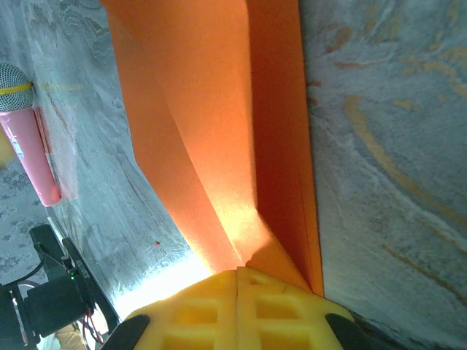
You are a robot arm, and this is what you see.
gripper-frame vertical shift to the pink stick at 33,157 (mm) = down 55
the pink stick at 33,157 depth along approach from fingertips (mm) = 252
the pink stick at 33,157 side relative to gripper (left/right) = left
